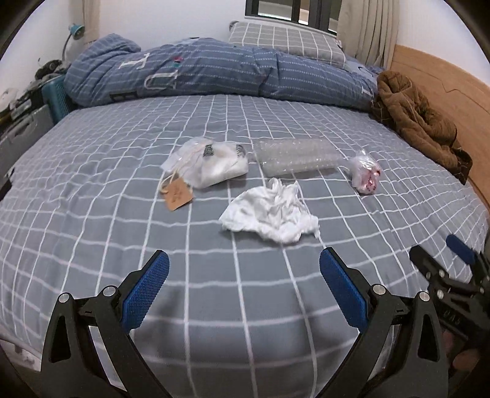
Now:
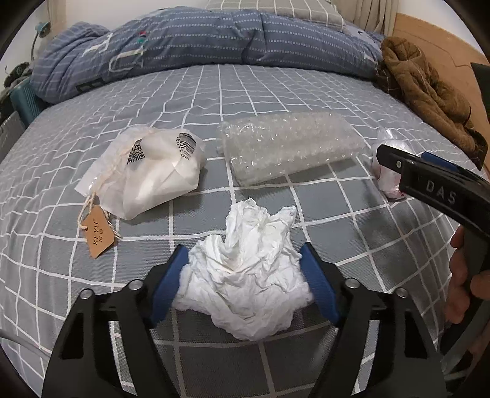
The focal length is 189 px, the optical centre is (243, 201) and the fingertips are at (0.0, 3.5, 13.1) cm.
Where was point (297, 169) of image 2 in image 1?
[299, 170]
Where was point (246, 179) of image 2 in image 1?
[270, 173]
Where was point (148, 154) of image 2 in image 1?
[216, 153]
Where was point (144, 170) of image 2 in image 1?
[213, 162]
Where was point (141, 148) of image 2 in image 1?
[212, 149]
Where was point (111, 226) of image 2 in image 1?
[189, 191]
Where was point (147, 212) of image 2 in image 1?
[214, 185]
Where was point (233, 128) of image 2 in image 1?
[265, 145]
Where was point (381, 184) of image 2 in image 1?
[353, 183]
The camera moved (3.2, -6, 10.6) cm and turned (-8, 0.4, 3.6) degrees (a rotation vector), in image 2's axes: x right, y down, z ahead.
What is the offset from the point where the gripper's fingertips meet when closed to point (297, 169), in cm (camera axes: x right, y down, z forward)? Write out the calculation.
In image 1: (299, 170)
Lens distortion: too large to triangulate
Estimated depth ≈ 14.6 cm
Right of the camera = (x - centre x) * depth / focal length = (297 - 243) * 14.6 / 189 = 4.2 cm
Down from the camera = (y - centre y) * depth / focal length = (169 - 201) * 14.6 / 189 = -2.5 cm
Offset = (right, down, depth) - fingertips = (4.2, -2.5, 14.6) - (0.0, 3.5, 13.1) = (4.2, -6.0, 1.5) cm
Between the fingers? no
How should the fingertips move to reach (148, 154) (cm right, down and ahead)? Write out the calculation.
In image 1: (216, 153)
Lens distortion: too large to triangulate
Estimated depth ≈ 13.0 cm
Right of the camera ≈ -7.4 cm
Down from the camera ≈ -3.6 cm
Offset = (right, down, depth) - fingertips = (-7.4, -3.6, 13.0) - (0.0, 3.5, 13.1) = (-7.4, -7.1, -0.1) cm
Between the fingers? no
